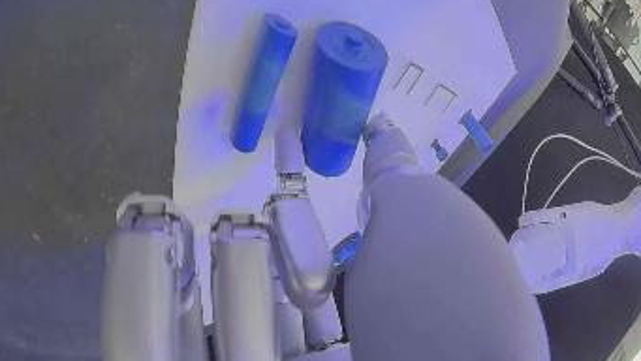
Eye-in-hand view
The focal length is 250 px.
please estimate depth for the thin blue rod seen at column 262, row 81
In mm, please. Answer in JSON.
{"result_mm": 91}
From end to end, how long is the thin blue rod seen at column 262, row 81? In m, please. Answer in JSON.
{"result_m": 0.049}
